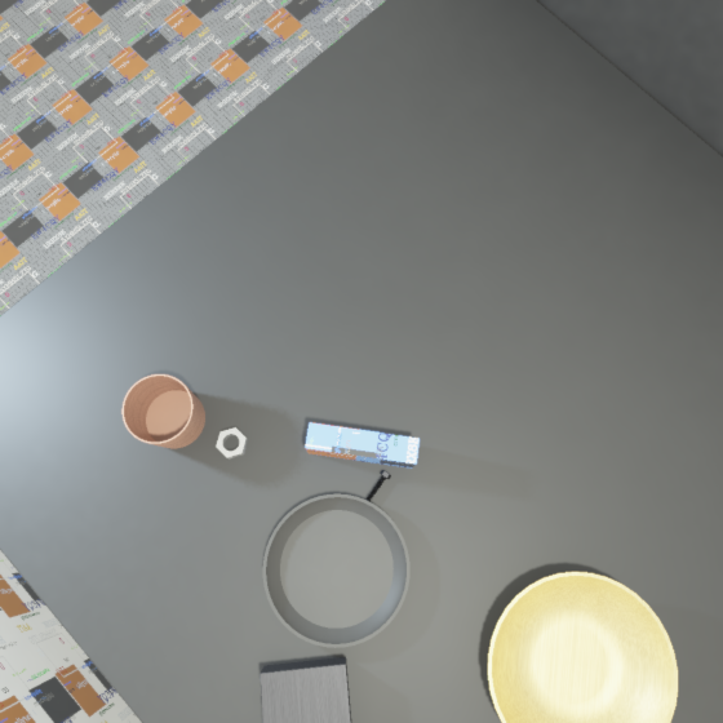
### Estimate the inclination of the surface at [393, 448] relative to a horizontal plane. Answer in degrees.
About 0 degrees.

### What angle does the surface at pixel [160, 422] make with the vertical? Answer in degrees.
About 90 degrees.

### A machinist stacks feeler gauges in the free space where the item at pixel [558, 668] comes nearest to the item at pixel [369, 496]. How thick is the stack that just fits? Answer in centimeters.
About 15.2 centimeters.

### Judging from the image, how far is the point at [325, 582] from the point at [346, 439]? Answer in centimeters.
About 13.7 centimeters.

